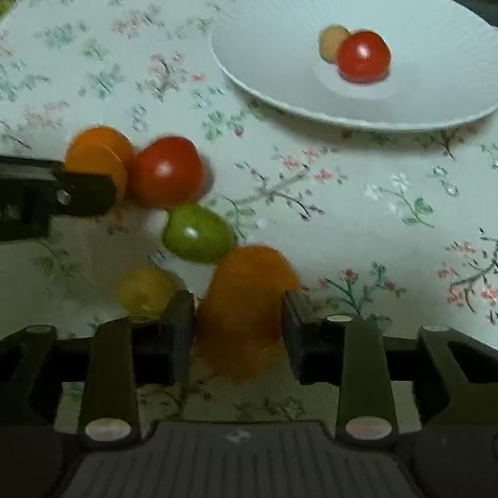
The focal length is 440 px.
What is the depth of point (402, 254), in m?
0.21
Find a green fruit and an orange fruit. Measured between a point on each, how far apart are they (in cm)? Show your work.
Green fruit: pixel (196, 235), depth: about 20.3 cm
Orange fruit: pixel (239, 312), depth: about 13.6 cm
Offset across the image: about 2.7 cm
Depth offset = 20.3 - 13.6 = 6.7 cm
Distance = sqrt(offset across the image^2 + depth offset^2) = sqrt(2.7^2 + 6.7^2) = 7.2 cm
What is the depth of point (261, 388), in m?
0.17
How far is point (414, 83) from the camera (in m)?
0.29
